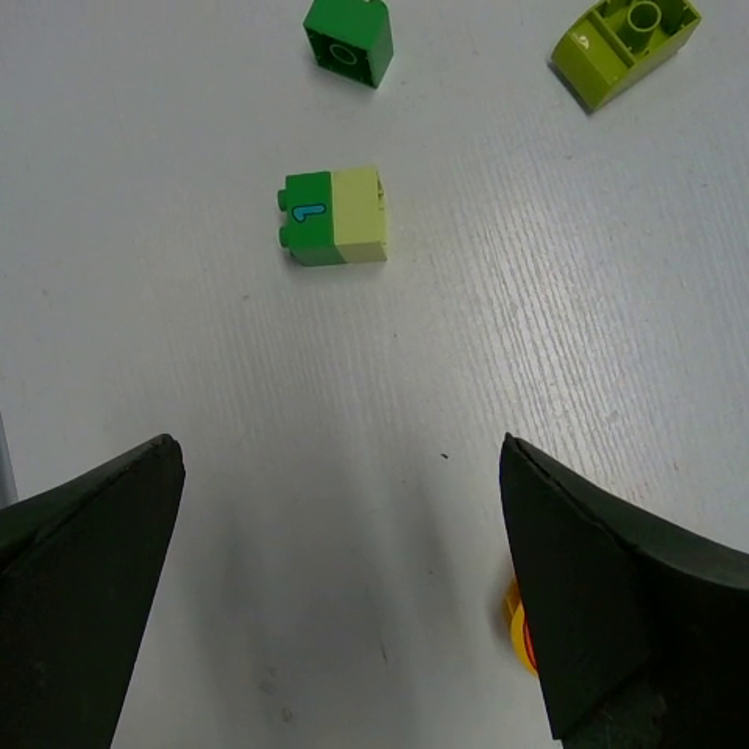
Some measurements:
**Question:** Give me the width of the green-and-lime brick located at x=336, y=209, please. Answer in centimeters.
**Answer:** around 4.1 centimetres

